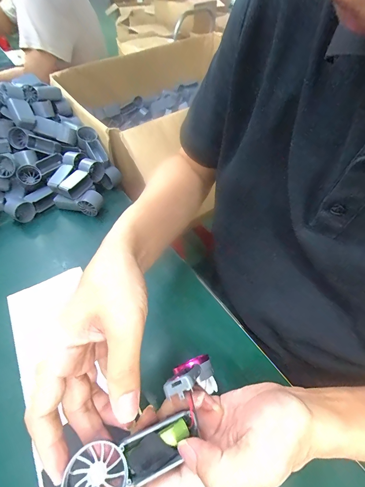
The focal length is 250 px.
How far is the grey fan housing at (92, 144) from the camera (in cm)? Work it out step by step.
Opposite edges: (83, 125), (101, 162)
Physical size ~ 8.3 cm
Size in pixels = sqrt((101 - 83)**2 + (162 - 125)**2) = 41 px
Depth = focal length * physical size / size in pixels = 250 * 8.3 / 41 = 50.6 cm
